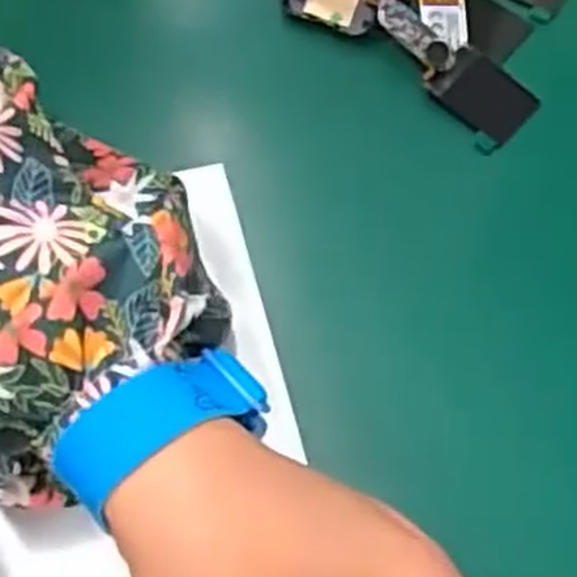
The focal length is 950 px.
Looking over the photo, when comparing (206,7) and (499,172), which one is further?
(206,7)

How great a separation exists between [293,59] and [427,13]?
58 mm

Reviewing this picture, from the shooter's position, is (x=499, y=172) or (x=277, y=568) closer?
(x=277, y=568)

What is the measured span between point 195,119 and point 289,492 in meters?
0.218

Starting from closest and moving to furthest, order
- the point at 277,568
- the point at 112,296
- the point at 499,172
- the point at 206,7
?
1. the point at 277,568
2. the point at 112,296
3. the point at 499,172
4. the point at 206,7

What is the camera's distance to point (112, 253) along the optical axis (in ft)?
0.801

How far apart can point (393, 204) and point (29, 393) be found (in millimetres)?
178

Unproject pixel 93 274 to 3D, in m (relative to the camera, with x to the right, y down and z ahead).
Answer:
(-0.049, -0.004, 0.241)

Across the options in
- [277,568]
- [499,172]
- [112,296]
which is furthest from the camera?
[499,172]

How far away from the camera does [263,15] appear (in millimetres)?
386

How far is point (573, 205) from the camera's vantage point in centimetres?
34.3

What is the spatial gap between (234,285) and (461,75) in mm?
120

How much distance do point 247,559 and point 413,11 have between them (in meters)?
0.225

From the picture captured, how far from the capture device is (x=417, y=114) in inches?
14.14

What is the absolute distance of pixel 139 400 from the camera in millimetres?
235

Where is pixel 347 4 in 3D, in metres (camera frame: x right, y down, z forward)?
(0.024, -0.113, 0.371)

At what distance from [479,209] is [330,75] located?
8.2 cm

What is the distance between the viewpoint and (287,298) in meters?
0.397

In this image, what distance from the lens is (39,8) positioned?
410 mm

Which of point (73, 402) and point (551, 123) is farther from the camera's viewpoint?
point (551, 123)

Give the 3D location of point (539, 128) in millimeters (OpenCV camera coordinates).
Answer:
(95, -60, 351)

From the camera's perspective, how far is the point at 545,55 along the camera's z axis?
1.198 ft

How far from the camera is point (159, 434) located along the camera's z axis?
232 mm
